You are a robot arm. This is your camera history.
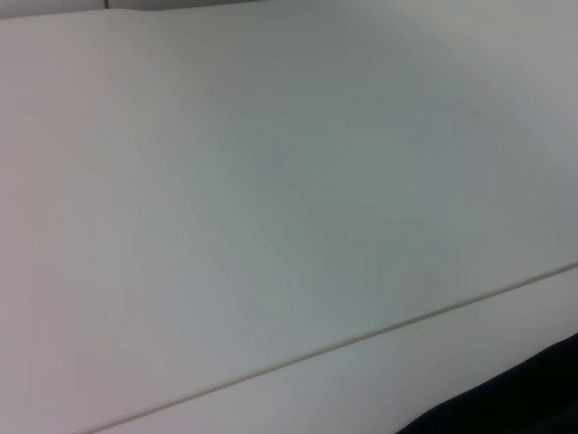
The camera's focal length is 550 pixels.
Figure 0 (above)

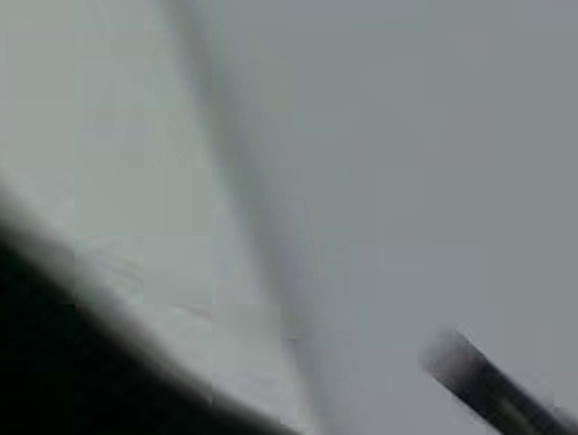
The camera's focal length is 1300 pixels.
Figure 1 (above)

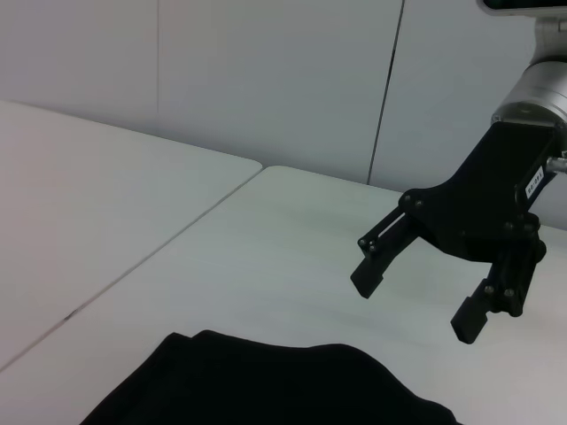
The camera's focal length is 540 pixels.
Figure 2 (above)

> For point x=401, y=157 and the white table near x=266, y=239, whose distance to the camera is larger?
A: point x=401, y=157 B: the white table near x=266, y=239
A
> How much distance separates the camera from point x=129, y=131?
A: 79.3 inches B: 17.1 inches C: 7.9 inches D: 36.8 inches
D
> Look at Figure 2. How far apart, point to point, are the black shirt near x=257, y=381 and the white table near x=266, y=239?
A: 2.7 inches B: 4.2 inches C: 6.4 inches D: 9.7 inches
D
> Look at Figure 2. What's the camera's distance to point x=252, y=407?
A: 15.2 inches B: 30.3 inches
A
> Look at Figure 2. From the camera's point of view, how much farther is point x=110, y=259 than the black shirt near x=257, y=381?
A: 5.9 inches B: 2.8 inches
A
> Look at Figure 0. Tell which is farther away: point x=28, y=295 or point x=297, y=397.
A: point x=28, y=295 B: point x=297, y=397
A
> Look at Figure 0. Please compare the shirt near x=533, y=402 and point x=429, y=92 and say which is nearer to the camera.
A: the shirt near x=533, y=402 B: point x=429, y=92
A
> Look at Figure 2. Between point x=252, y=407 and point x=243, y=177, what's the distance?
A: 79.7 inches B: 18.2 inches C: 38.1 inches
B
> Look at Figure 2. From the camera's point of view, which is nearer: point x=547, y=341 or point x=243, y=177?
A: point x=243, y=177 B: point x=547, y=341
B
